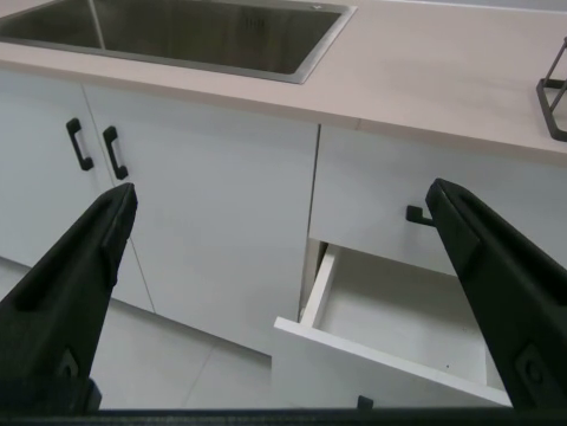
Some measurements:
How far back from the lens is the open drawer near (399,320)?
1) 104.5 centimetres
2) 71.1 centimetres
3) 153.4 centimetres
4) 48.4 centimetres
2
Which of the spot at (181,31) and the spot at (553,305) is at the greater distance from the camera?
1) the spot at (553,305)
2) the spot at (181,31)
2
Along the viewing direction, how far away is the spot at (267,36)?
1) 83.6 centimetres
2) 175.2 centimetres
1
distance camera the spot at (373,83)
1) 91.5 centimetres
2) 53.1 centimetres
2
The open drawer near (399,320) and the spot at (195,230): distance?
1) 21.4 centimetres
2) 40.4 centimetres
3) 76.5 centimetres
2
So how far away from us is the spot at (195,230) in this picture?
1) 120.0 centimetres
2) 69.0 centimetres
2
